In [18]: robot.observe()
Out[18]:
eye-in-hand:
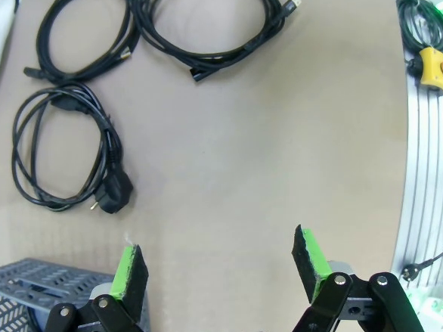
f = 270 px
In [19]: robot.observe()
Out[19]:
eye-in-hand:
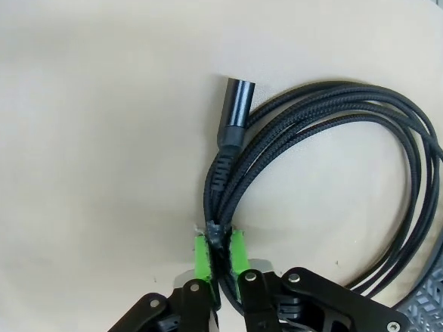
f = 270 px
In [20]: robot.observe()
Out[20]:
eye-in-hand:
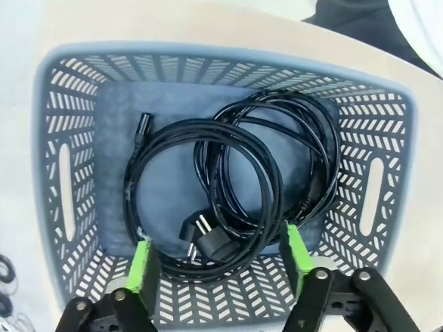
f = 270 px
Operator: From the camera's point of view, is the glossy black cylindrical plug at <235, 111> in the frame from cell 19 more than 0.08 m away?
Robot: Yes.
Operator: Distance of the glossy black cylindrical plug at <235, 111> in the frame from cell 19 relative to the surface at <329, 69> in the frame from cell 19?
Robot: 0.058 m.
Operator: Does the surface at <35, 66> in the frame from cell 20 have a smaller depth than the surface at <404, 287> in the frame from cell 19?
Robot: No.
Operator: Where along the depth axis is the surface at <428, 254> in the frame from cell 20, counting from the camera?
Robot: 0.414 m.
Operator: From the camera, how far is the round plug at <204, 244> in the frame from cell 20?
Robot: 0.271 m.
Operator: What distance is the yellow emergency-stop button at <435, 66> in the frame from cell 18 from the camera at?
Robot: 0.382 m.
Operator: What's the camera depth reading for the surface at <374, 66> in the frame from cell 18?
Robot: 0.299 m.
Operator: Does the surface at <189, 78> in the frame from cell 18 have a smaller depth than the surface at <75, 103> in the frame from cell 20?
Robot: No.
